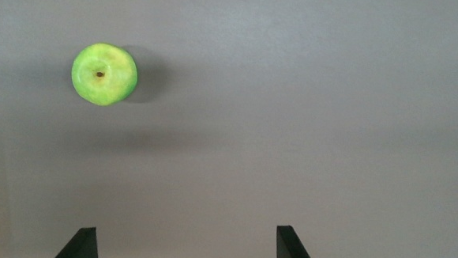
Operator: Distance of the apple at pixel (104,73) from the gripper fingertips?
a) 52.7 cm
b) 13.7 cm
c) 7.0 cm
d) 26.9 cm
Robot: d)
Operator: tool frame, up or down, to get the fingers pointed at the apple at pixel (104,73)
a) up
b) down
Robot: a)
